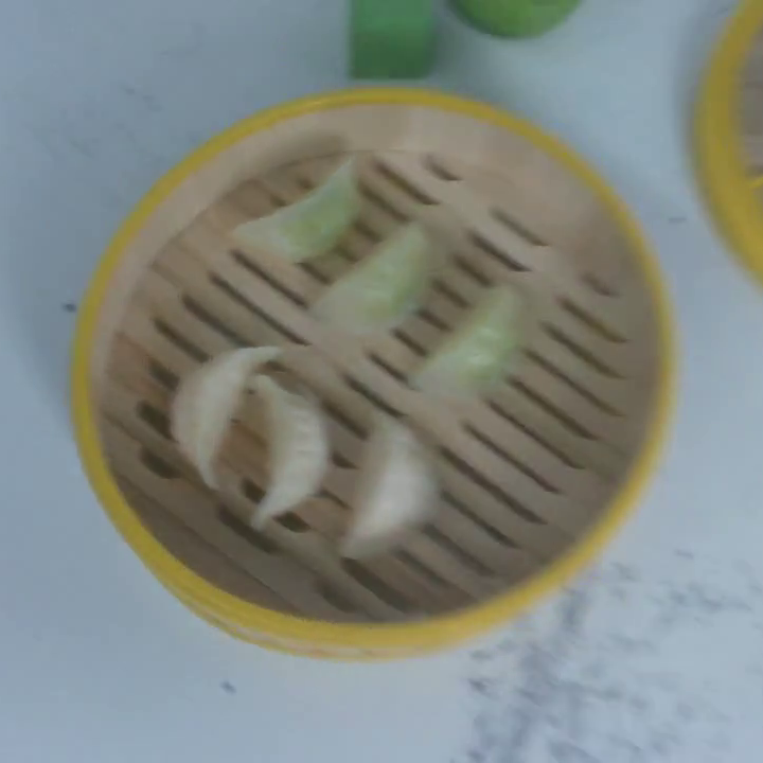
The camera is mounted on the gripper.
- What's the actual width across the steamer at column 112, row 466? (Unit: mm)
- 230 mm
- What's the camera depth reading for the steamer at column 112, row 466? (Unit: mm)
- 368 mm
